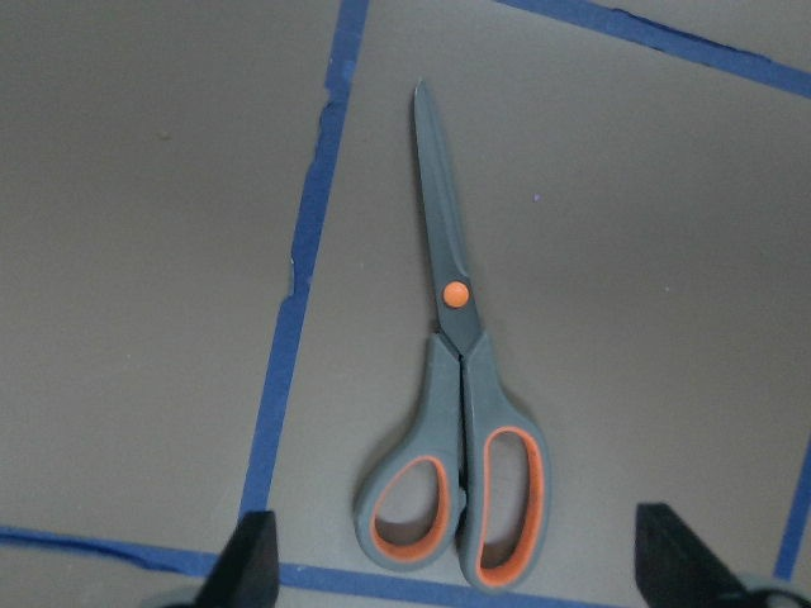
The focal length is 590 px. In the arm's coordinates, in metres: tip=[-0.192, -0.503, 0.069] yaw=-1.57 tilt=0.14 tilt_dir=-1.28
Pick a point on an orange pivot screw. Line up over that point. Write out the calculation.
Orange pivot screw: pixel (454, 294)
Going straight down, the gripper lands at: (416, 441)
Gap right in the image ≈ 0.015 m
Gap up in the image ≈ 0.058 m
Image right, in the arm's axes = (cos(yaw), sin(yaw)) = (cos(-1.57), sin(-1.57)) = (0.001, -1.000)
Image up, in the arm's axes = (-sin(yaw), cos(yaw)) = (1.000, 0.001)
Move = gap right * image right + gap up * image up = 0.015 * (0.001, -1.000) + 0.058 * (1.000, 0.001) = (0.058, -0.015) m
Goal = tip + move = (-0.192, -0.503) + (0.058, -0.015) = (-0.134, -0.518) m
Distance to move = sqrt(0.058^2 + (-0.015)^2) = 0.060 m
Lined up before the move (within 0.02 m)? 0.060 >= 0.02, so no
